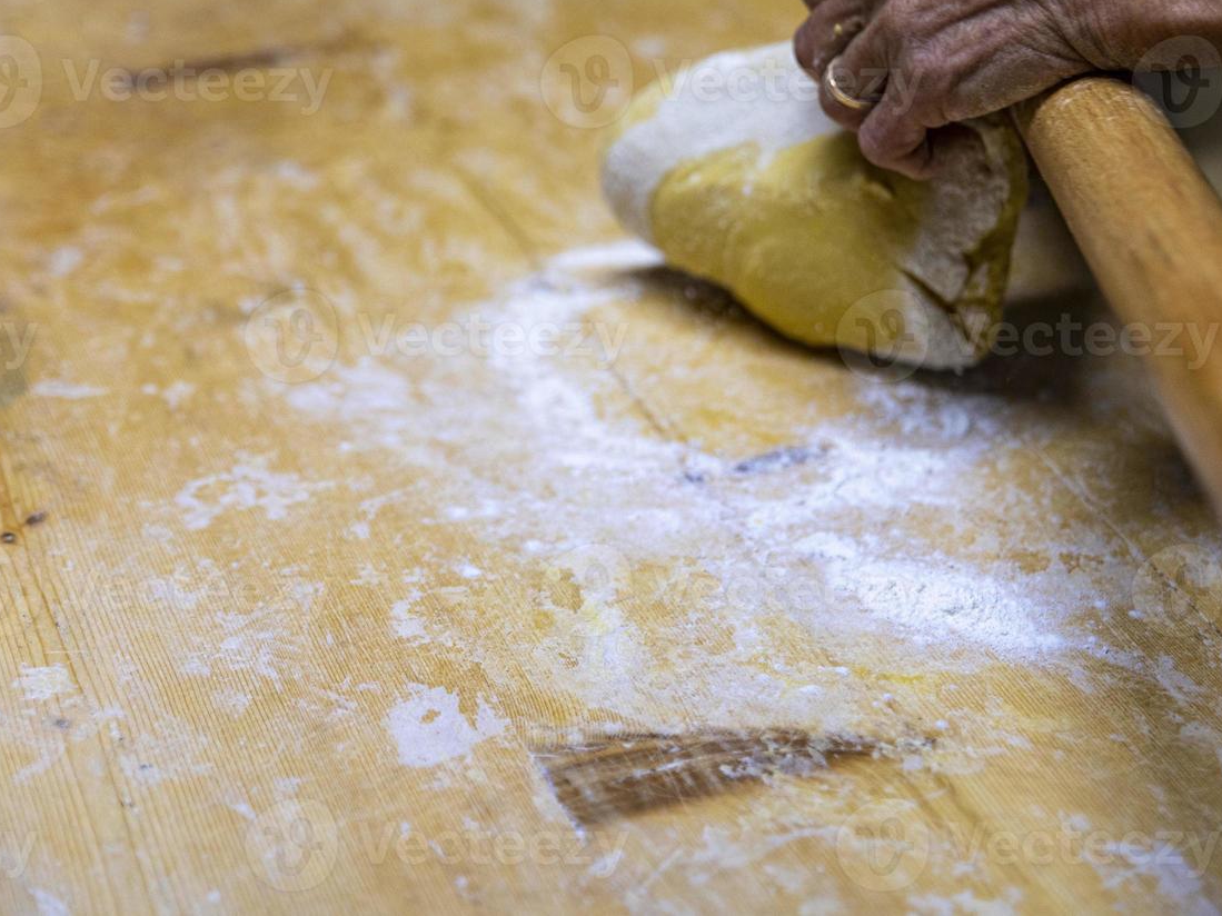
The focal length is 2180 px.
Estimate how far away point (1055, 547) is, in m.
0.89
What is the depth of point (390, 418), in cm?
96.9
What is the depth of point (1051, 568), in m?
0.88
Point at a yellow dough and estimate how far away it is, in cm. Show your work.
Position in the image: (820, 210)
Edge pixels: (619, 128), (1003, 289)
Apparent size = √((1003 − 619)² + (289 − 128)²) = 416 px
Physical size ≈ 18.7 cm
Depth = focal length × physical size / apparent size = 2180 × 18.7 / 416 = 98.0 cm
